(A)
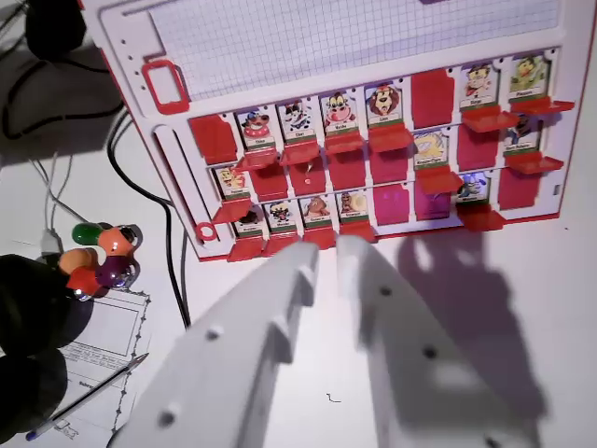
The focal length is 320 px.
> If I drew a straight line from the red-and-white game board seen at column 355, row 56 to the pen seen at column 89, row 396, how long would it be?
371 millimeters.
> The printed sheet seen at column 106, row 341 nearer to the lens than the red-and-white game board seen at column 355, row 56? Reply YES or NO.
NO.
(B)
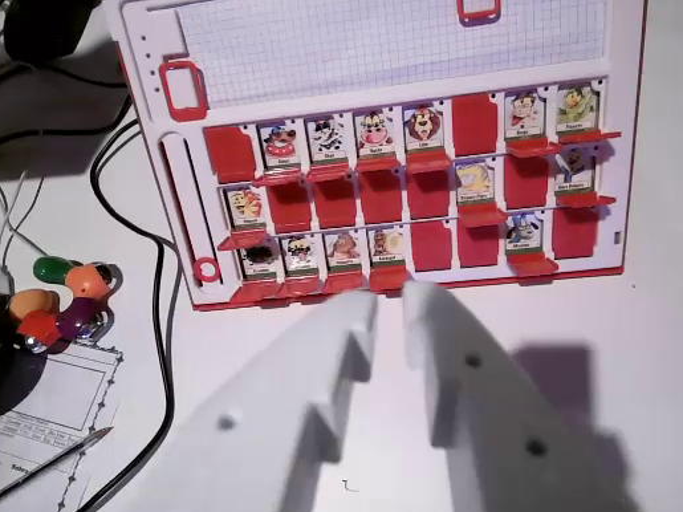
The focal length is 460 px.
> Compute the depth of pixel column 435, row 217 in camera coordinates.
309 millimeters.
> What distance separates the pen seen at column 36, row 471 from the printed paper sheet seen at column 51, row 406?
43 millimeters.
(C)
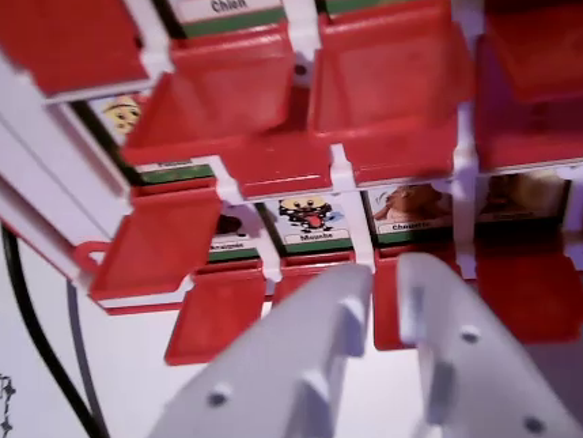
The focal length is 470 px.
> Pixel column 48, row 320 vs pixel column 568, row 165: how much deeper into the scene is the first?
93 millimeters.
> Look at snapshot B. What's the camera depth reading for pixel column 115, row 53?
472 millimeters.
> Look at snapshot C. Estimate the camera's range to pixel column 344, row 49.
91 millimeters.
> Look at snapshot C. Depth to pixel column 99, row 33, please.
99 millimeters.
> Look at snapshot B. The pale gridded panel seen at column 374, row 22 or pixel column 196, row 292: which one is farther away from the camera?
Pixel column 196, row 292.
